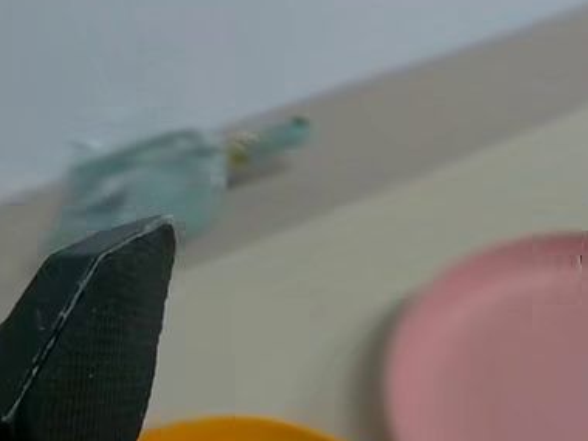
(1) What's the straight distance from the spot at (516, 429) over to the spot at (352, 403) in millimetres? Format: JSON
Solution: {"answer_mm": 75}
(2) What's the straight distance from the spot at (556, 239) over to the spot at (252, 262) in millimetres? Format: JSON
Solution: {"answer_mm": 194}
(3) What's the straight distance from the spot at (333, 401) over to the spot at (136, 248) in millimetres? Format: JSON
Solution: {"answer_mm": 228}
(4) Depth-wise, the spot at (64, 215) or the spot at (136, 248): which comes first? Format: JSON
Solution: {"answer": "spot at (136, 248)"}
(5) Along the viewing direction, how far away is the spot at (556, 239) in millimetres? Format: JSON
Solution: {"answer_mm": 340}
(6) Which sits in front relative to the camera, the spot at (333, 401) or the spot at (252, 262)? Format: JSON
Solution: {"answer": "spot at (333, 401)"}
(7) In this photo, does the spot at (516, 429) lie less than 100 mm from the point the shot was taken from? Format: JSON
Solution: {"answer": false}
